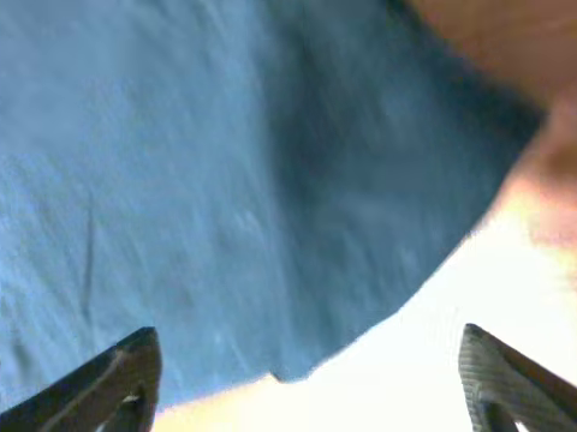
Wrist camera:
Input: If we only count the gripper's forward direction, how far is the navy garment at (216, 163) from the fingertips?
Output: 11 centimeters
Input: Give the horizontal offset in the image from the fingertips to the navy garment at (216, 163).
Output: left: 4 centimeters
